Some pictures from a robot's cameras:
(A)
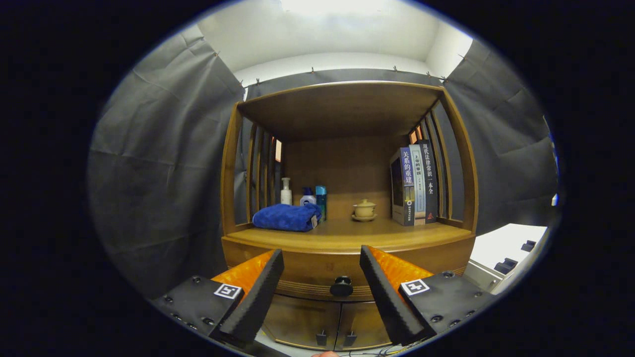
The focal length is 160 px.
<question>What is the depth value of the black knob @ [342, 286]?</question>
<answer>19.9cm</answer>
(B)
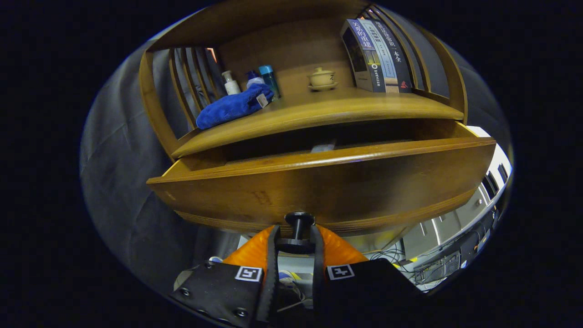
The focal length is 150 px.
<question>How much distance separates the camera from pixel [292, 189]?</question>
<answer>10.7cm</answer>
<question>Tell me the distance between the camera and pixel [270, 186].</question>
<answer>10.9cm</answer>
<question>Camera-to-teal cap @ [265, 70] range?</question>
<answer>35.6cm</answer>
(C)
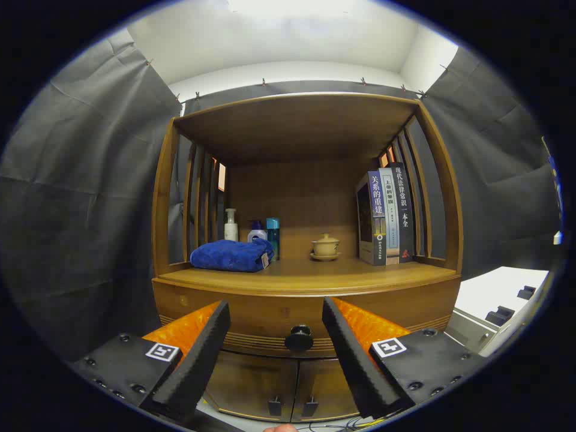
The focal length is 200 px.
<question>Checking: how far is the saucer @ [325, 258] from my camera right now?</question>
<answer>50.4cm</answer>
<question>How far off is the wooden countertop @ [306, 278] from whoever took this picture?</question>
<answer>32.4cm</answer>
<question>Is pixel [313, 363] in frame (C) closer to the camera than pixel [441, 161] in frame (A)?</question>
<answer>Yes</answer>
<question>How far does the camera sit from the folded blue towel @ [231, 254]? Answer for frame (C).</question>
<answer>39.2cm</answer>
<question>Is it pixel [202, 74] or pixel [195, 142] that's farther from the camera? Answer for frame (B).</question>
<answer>Pixel [202, 74]</answer>
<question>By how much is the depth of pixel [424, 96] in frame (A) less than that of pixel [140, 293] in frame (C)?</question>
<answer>35.6cm</answer>
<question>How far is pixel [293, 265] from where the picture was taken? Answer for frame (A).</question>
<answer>25.6cm</answer>
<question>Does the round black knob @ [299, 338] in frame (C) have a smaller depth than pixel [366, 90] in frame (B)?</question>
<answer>Yes</answer>
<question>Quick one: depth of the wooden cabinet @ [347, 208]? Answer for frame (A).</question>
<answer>62.9cm</answer>
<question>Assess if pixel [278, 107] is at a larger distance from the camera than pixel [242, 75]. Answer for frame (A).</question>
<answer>No</answer>
